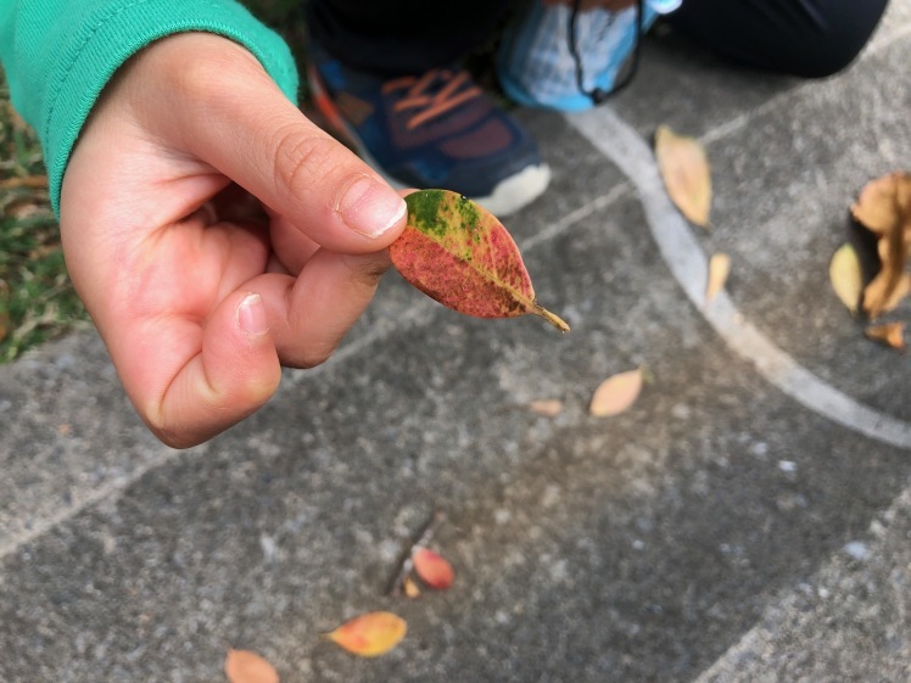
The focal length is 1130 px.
Query: Does the width of the blue sneaker at <431, 132> exceed 2 inches? (Y/N)
Result: Y
Query: For my lab report, what is the width of the yellow fallen leaf at <685, 174>? Measure in inches.
Result: 1.1 inches
Query: Let me know the depth of the yellow fallen leaf at <685, 174>. Measure in inches.
Result: 26.0 inches
Query: How long is the yellow fallen leaf at <685, 174> from one end to the other? Measure in inches.
Result: 2.5 inches
